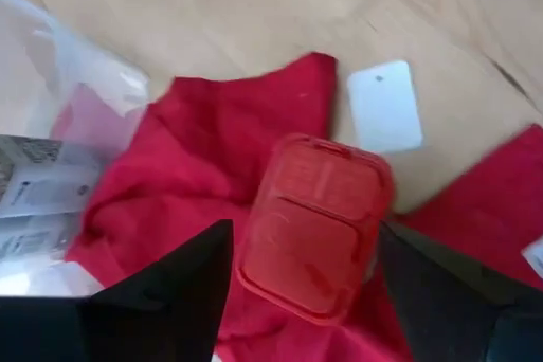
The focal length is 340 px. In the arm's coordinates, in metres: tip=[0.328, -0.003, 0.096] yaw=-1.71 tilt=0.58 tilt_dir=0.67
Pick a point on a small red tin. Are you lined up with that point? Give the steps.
Small red tin: pixel (313, 225)
Spot straight below the gripper: (308, 231)
Error right in the picture ≈ 0.002 m
Error up in the picture ≈ 0.002 m
Picture right, in the arm's axes = (cos(yaw), sin(yaw)) = (cos(-1.71), sin(-1.71)) = (-0.139, -0.990)
Picture up, in the arm's axes = (-sin(yaw), cos(yaw)) = (0.990, -0.139)
Move = error right * picture right + error up * picture up = 0.002 * (-0.139, -0.990) + 0.002 * (0.990, -0.139) = (0.002, -0.002) m
Goal = tip + move = (0.328, -0.003) + (0.002, -0.002) = (0.330, -0.005) m
Length of the move = sqrt(0.002^2 + (-0.002)^2) = 0.003 m
Lined up (within 0.02 m)? 0.003 < 0.02, so yes
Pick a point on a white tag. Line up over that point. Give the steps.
White tag: pixel (385, 107)
Spot straight below the gripper: (308, 231)
Error right in the picture ≈ 0.018 m
Error up in the picture ≈ 0.062 m
Picture right, in the arm's axes = (cos(yaw), sin(yaw)) = (cos(-1.71), sin(-1.71)) = (-0.139, -0.990)
Picture up, in the arm's axes = (-sin(yaw), cos(yaw)) = (0.990, -0.139)
Move = error right * picture right + error up * picture up = 0.018 * (-0.139, -0.990) + 0.062 * (0.990, -0.139) = (0.059, -0.026) m
Goal = tip + move = (0.328, -0.003) + (0.059, -0.026) = (0.387, -0.029) m
Length of the move = sqrt(0.059^2 + (-0.026)^2) = 0.064 m
Already lined up (within 0.02 m)? 0.064 >= 0.02, so no
